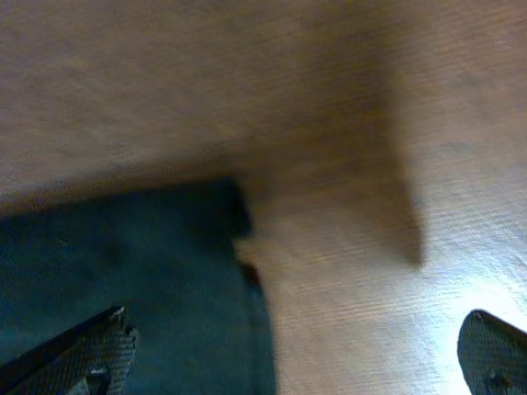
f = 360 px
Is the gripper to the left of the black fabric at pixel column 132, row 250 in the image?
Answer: No
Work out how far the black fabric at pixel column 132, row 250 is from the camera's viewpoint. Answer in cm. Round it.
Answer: 12
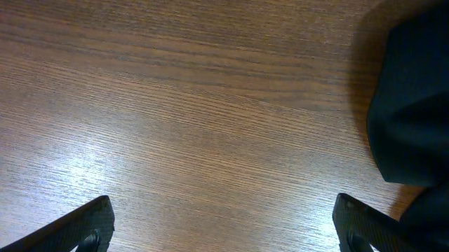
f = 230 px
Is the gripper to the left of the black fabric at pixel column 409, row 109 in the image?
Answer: Yes
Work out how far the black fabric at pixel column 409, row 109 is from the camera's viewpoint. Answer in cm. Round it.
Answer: 15
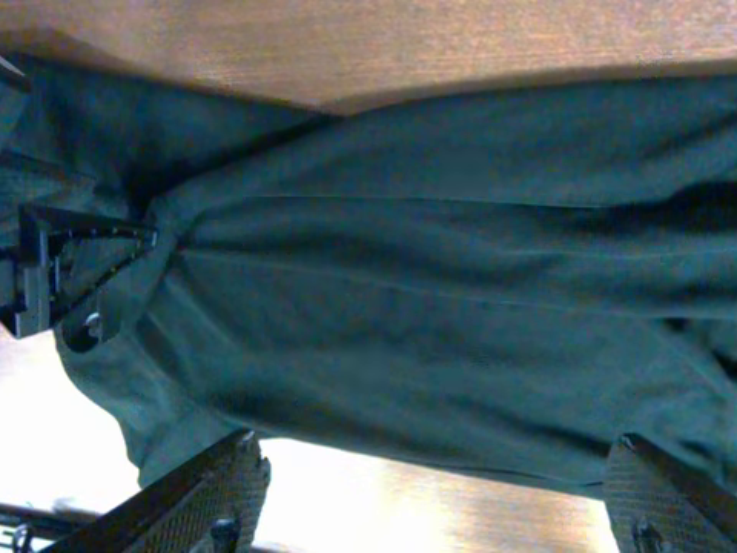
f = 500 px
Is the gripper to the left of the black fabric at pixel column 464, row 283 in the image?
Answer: Yes
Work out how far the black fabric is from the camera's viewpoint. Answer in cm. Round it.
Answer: 32
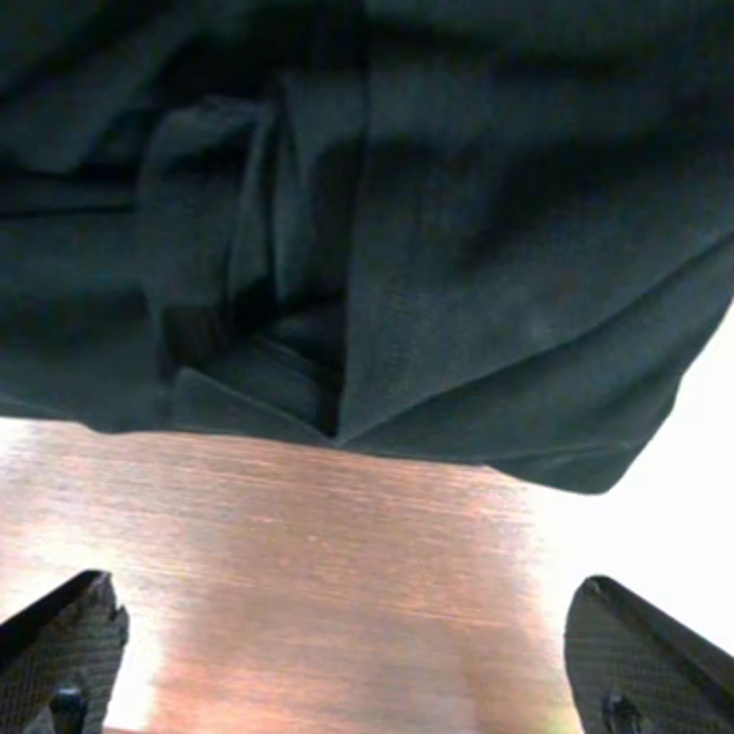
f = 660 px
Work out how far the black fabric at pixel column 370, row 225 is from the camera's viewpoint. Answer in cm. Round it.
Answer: 16
